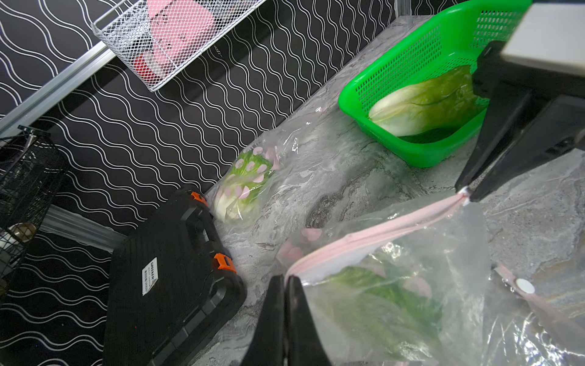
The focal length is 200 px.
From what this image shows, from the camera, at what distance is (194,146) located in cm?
60.3

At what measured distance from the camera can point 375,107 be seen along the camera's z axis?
0.432 meters

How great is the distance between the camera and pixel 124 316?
40.6cm

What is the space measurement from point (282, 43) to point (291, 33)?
4.0cm

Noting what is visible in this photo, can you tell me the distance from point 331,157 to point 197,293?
1.266 feet

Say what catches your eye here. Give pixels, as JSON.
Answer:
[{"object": "leafy green chinese cabbage", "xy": [379, 294]}, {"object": "pink zip strip", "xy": [379, 235]}]

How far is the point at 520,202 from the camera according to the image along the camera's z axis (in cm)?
30.0

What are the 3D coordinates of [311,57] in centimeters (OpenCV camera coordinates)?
(7.8, -35.9, 68.1)

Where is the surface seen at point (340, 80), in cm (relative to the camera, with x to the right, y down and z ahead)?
(17.2, -29.0, 68.2)

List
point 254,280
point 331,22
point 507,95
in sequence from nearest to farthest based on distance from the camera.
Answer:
point 507,95, point 254,280, point 331,22

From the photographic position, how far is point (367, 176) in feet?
1.432

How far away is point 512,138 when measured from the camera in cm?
14.6

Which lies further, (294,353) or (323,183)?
(323,183)

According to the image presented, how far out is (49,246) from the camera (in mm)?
437

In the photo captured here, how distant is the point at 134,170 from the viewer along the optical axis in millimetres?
551

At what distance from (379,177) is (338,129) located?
18.2 centimetres

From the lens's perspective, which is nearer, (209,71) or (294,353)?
(294,353)

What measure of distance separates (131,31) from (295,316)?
1.635 feet
